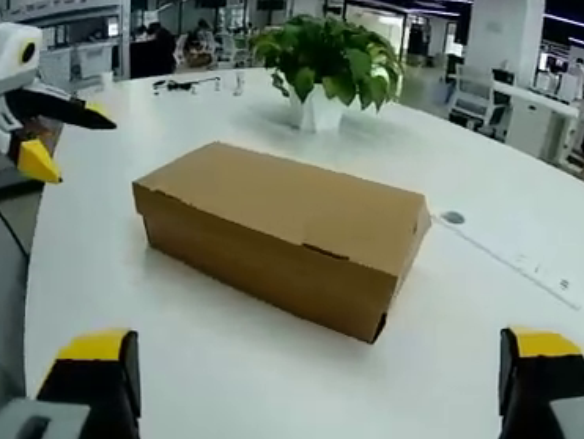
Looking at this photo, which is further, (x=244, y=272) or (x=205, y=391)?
(x=244, y=272)

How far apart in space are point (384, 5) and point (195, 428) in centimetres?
699.9

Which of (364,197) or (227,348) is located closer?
(227,348)

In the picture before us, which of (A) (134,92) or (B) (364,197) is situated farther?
(A) (134,92)

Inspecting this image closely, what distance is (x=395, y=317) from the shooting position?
1.045ft

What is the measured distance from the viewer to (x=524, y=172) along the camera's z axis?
2.233ft

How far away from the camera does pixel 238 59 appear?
5.77 m

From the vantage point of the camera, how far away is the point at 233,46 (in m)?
5.97

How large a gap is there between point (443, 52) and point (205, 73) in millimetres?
5365

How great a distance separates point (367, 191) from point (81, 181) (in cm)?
51.3

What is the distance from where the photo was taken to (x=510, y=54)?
4.00 metres

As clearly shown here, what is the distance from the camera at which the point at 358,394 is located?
244 millimetres

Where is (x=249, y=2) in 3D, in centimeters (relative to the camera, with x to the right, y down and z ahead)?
(-98.4, -452.4, 585.7)

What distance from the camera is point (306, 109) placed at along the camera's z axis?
2.552 feet

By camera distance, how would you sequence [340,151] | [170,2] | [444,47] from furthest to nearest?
[170,2] > [444,47] > [340,151]

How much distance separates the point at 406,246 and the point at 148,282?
271mm

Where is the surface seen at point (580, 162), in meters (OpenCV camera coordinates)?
(2.454, -0.424, 2.012)

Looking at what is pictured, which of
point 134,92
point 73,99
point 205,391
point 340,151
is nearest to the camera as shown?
point 205,391

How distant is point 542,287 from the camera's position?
34.1 cm

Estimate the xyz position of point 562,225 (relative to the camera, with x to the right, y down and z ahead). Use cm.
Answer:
(50.4, 2.5, 47.0)

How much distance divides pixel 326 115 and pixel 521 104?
270.0cm

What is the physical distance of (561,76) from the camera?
359.0 cm

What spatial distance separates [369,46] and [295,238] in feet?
1.97
